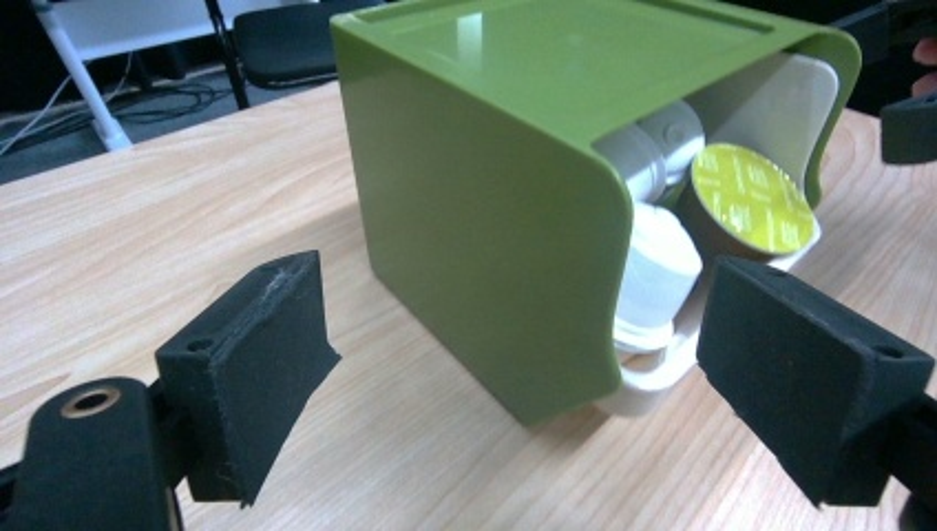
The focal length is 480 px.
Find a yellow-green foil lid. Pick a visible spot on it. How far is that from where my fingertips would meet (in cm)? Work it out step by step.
Where the fingertips would meet: at (509, 297), depth ≈ 11.4 cm
Yellow-green foil lid: at (750, 195), depth ≈ 18.6 cm
Ahead = object depth - fingertip depth = 18.6 - 11.4 = 7.2 cm
Right of the fingertips ≈ 10.0 cm
Down from the fingertips ≈ -3.5 cm
Straight-line distance = √(ahead² + right² + down²) = √(7.2² + 10.0² + (-3.5)²) = 12.8 cm
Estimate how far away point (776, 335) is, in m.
0.07
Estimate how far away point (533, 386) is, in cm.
17.9
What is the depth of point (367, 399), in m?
0.21
